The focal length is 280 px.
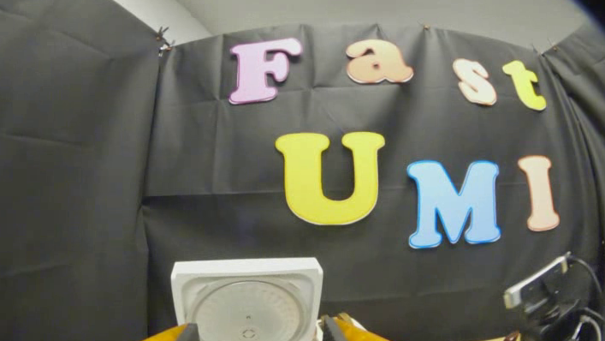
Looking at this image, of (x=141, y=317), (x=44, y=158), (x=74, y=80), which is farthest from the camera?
(x=141, y=317)

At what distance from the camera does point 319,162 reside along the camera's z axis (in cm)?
91.5

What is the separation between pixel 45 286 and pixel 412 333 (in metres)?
1.21

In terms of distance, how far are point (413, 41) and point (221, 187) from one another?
1.06 meters

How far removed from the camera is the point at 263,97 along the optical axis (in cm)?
103.0

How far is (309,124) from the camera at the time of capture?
0.97 meters

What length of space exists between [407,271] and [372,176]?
0.38 m

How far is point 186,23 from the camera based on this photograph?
2415 mm

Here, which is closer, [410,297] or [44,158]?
[44,158]

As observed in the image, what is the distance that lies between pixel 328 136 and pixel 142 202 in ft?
2.54

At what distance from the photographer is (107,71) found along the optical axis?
2.562 feet

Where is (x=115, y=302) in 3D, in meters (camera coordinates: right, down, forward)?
(-0.629, 0.497, 0.667)

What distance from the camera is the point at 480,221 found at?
2.662 feet

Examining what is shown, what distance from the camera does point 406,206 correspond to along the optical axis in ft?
2.85

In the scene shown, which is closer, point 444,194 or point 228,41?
point 444,194

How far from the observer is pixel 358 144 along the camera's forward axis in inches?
36.01

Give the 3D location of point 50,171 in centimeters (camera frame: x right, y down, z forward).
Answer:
(-70.0, -2.9, 52.6)

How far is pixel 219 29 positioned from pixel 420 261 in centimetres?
334.4

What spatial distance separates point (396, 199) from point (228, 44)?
1.04m

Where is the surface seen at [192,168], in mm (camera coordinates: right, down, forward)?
(-408, -16, 965)

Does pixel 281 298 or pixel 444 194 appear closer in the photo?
pixel 281 298

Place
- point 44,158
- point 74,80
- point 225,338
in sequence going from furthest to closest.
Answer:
point 74,80
point 44,158
point 225,338

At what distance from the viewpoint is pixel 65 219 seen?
55.9 cm
